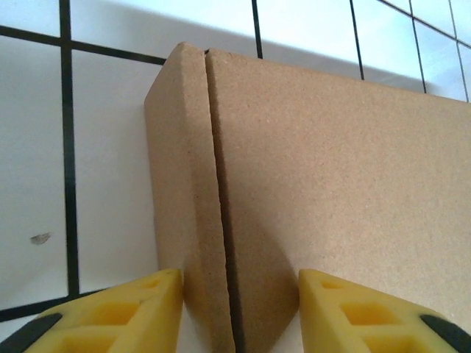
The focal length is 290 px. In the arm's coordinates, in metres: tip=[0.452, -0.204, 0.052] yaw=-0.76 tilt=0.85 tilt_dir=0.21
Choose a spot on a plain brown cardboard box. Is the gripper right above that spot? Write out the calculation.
Plain brown cardboard box: pixel (342, 180)
Spot straight below the gripper: (238, 284)
Gap right in the picture: about 0.042 m
Gap up in the picture: about 0.037 m
Picture right, in the arm's axes = (cos(yaw), sin(yaw)) = (cos(-0.76), sin(-0.76)) = (0.725, -0.689)
Picture up, in the arm's axes = (-sin(yaw), cos(yaw)) = (0.689, 0.725)
Move = gap right * picture right + gap up * picture up = 0.042 * (0.725, -0.689) + 0.037 * (0.689, 0.725) = (0.056, -0.002) m
New position = tip + move = (0.452, -0.204) + (0.056, -0.002) = (0.508, -0.206) m
Distance to move = sqrt(0.056^2 + (-0.002)^2) = 0.056 m
Lined up (within 0.02 m)? 0.056 >= 0.02, so no
